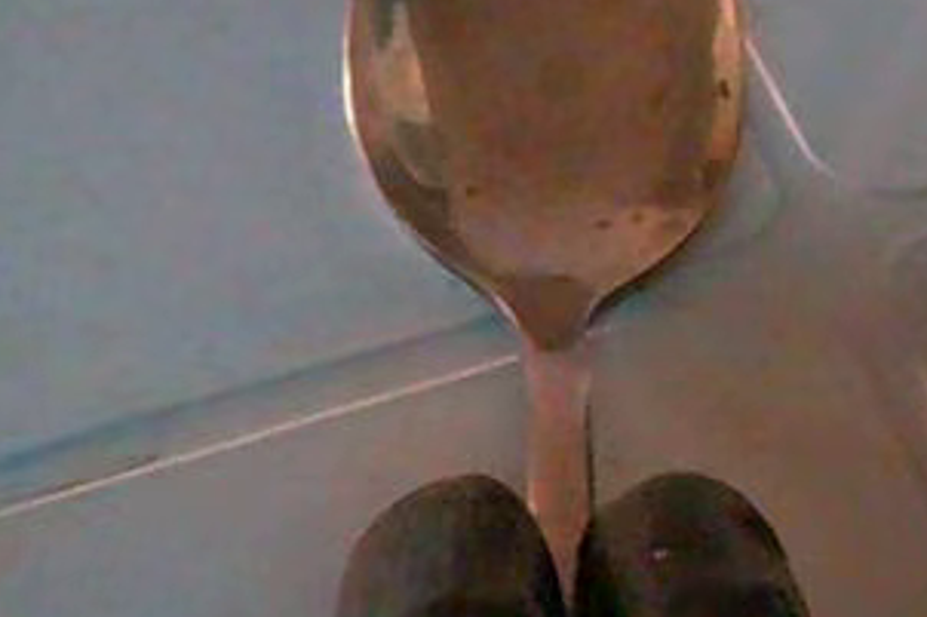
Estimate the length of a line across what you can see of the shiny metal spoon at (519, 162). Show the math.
True size ≈ 3.7 cm
Edge pixels: (363, 162), (735, 162)
Size in the image = 735 − 363 = 372 px
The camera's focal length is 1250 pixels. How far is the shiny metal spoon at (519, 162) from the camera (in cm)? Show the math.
Depth = focal length × true size / size in the image = 1250 × 3.7 / 372 = 12.4 cm
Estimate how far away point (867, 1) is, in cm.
12.3
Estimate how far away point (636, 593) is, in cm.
7.6
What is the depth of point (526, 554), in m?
0.084
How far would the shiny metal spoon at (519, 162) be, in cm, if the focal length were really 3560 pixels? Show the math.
Depth = focal length × true size / size in the image = 3560 × 3.7 / 372 = 35.4 cm
